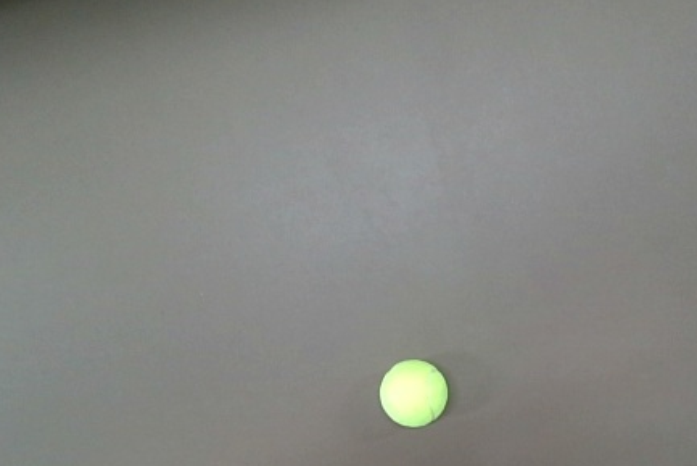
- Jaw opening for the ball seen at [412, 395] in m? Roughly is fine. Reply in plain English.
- Something like 0.07 m.
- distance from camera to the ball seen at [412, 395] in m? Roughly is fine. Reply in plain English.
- About 0.60 m from the camera.
